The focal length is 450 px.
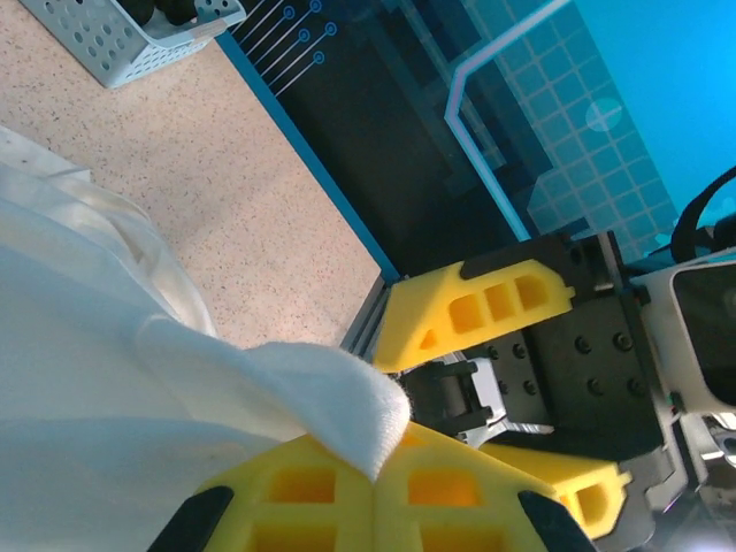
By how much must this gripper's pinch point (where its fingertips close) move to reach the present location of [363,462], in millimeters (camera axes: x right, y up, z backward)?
(-2, 6, 25)

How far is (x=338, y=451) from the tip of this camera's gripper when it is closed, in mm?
25

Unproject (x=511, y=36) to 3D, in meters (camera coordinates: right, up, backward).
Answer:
(0.187, 0.312, -0.578)

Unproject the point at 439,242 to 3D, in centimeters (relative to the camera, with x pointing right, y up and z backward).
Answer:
(11.9, 5.5, -74.2)

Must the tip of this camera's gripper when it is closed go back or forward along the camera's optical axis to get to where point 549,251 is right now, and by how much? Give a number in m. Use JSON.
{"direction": "forward", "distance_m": 0.053}

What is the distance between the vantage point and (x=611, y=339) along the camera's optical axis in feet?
0.507

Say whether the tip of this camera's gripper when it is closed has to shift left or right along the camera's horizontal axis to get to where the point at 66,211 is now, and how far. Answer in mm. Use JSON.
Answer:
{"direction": "left", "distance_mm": 227}

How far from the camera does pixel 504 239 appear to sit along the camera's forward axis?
27.96 inches

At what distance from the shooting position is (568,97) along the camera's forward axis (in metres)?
0.591

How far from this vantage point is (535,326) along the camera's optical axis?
0.595ft

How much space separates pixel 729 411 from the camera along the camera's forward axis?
13.5 centimetres

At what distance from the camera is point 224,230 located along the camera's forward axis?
488 mm

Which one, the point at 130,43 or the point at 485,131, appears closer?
the point at 130,43

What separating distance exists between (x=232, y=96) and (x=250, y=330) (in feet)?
1.109

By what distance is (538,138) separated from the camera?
62.6cm

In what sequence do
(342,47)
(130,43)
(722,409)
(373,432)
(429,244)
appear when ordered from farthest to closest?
(429,244), (342,47), (130,43), (722,409), (373,432)

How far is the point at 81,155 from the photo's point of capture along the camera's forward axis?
387 mm

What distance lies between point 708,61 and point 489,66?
255 millimetres

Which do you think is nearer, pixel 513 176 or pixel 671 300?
pixel 671 300

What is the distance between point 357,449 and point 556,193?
664 millimetres

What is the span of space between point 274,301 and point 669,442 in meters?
0.409

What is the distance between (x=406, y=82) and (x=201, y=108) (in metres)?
0.286

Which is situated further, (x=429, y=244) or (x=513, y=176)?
(x=429, y=244)

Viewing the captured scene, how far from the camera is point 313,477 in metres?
0.072

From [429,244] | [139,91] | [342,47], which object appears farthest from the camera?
[429,244]

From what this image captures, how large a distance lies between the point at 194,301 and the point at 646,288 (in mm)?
339

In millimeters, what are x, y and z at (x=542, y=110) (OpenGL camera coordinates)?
(238, 225, -608)
